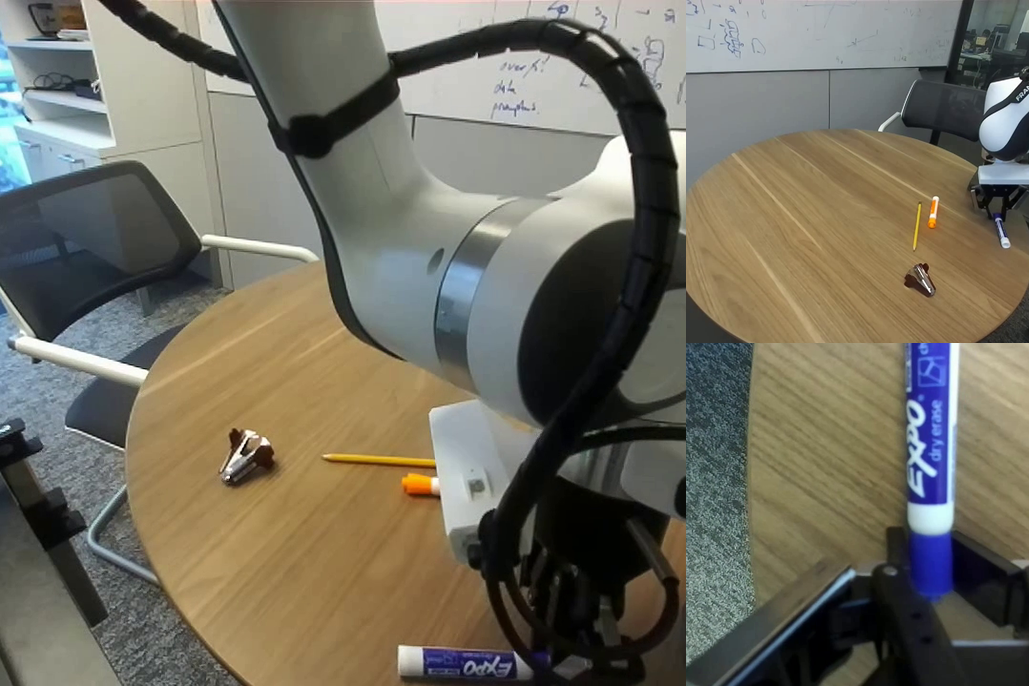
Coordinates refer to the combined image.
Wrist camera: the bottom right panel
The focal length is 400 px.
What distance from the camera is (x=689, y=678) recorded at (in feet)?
0.272

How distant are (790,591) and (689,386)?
953 mm

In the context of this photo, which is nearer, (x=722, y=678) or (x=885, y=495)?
(x=722, y=678)

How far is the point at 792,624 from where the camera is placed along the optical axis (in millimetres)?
103

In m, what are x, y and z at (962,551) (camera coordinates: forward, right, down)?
(0.154, 0.041, 0.014)

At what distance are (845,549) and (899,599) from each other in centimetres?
8.3

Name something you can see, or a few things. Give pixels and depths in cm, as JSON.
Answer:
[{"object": "blue marker", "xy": [933, 447], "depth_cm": 14.6}]

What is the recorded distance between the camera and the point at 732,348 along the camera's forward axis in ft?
2.925

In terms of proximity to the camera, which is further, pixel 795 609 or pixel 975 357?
pixel 975 357

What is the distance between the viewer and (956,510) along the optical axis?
16.3 centimetres

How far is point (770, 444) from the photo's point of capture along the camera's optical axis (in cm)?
18.4

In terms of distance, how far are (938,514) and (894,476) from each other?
30 millimetres

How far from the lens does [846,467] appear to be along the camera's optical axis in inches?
7.01

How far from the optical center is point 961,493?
6.31 inches

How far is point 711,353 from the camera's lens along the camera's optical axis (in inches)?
35.57

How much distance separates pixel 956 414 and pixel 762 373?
3.39 inches

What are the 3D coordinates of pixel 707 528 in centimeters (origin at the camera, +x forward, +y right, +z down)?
(103.5, -38.7, 3.7)

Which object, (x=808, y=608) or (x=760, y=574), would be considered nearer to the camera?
(x=808, y=608)
